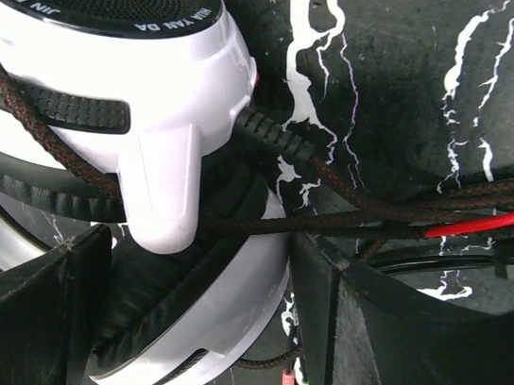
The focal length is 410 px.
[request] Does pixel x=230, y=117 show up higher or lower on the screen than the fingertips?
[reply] higher
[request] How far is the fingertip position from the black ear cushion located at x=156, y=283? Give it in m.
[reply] 0.037 meters
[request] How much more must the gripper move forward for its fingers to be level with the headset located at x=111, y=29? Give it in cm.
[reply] 1.8 centimeters
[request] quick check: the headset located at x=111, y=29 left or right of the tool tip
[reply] left
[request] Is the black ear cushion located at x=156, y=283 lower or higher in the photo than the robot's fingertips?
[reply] lower
